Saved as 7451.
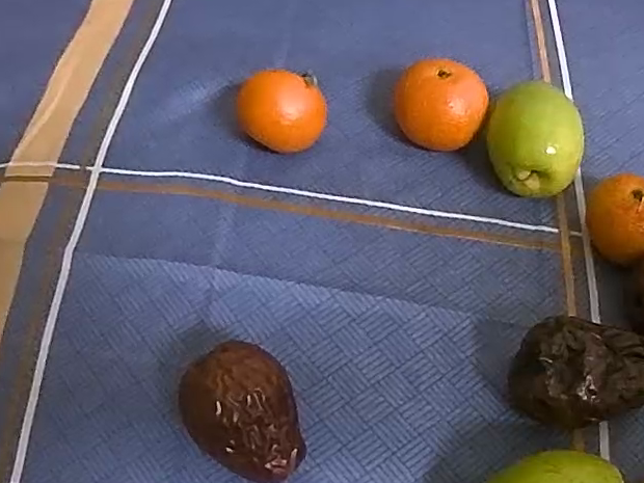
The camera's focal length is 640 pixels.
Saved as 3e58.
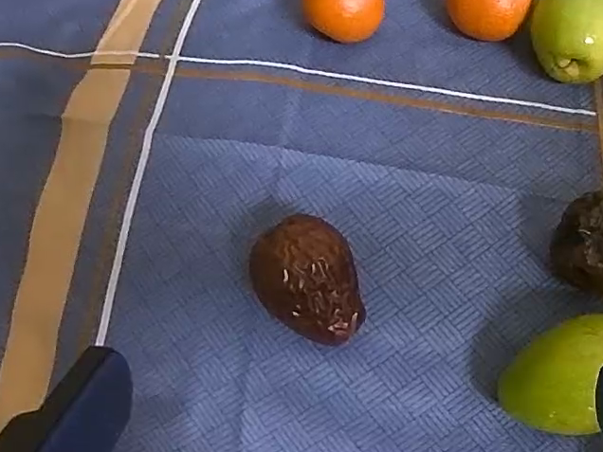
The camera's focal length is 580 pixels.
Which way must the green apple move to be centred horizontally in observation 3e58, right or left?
Left.
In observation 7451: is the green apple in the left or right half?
Right.
